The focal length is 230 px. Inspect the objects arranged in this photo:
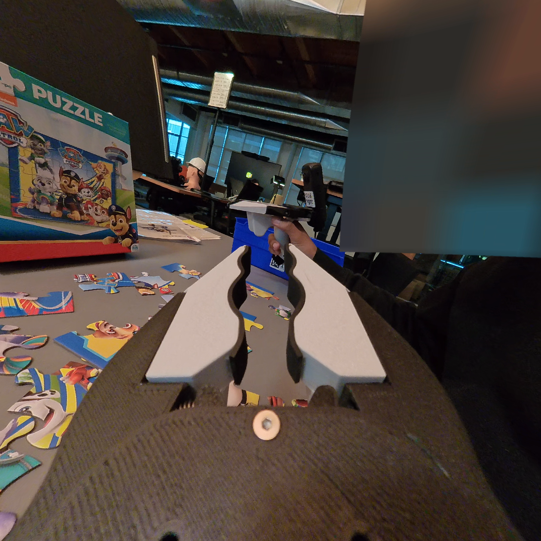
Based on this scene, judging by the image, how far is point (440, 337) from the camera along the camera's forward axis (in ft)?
1.076

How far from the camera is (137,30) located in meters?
0.447

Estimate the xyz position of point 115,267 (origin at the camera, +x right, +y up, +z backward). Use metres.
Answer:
(-0.239, 0.005, -0.350)

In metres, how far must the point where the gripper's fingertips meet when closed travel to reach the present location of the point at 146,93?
0.533

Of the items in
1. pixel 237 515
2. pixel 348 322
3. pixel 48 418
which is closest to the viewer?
pixel 237 515

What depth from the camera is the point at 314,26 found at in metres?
2.268

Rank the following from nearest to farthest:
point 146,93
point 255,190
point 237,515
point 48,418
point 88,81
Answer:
point 237,515 < point 48,418 < point 88,81 < point 146,93 < point 255,190

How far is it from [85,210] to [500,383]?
20.25 inches

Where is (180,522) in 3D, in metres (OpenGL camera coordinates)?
(-0.015, -0.042, -0.038)

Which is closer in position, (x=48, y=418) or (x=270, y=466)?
(x=270, y=466)

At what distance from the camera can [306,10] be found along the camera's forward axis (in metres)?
2.139

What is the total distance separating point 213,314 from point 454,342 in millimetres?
303

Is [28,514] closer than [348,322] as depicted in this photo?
Yes

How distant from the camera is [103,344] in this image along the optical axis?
0.206 m

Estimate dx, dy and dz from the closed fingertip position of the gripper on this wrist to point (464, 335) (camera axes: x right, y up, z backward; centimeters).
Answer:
(21.8, -8.7, -10.2)

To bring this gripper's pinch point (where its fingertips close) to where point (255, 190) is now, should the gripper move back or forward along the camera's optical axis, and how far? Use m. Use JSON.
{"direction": "forward", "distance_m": 2.434}

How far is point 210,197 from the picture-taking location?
8.103 feet

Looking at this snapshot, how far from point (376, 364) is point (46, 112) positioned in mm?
429

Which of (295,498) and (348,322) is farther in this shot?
(348,322)

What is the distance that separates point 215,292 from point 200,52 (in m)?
6.199

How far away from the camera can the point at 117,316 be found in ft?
0.815

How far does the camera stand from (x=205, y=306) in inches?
3.44

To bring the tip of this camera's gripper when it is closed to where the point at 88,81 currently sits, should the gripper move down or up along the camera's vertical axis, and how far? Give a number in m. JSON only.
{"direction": "up", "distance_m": 0.292}

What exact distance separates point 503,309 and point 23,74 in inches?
22.64

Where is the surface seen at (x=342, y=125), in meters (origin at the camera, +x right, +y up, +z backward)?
(1.483, 3.004, -4.694)

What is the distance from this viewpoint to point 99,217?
338mm

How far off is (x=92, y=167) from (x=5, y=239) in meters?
0.142
